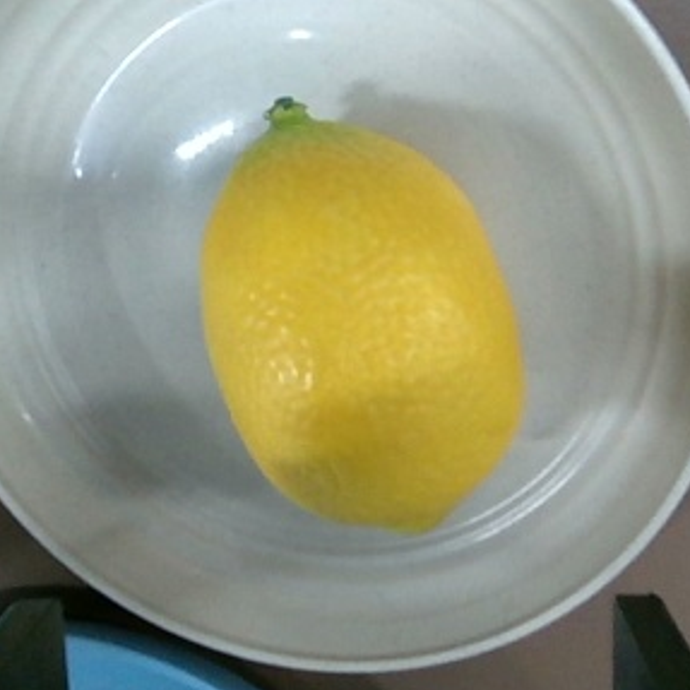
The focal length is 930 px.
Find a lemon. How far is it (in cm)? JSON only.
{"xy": [361, 328], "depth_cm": 16.8}
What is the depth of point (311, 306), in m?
0.169
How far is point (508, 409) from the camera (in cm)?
18.0
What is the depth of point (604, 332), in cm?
21.4
